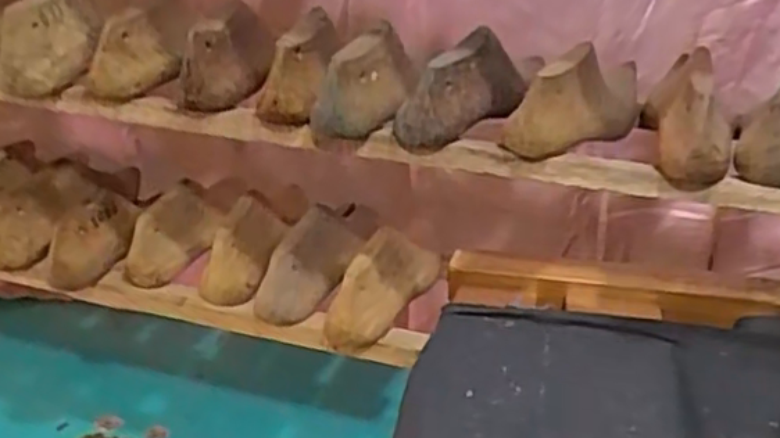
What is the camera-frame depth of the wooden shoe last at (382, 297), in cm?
83.6
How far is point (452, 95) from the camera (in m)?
0.692
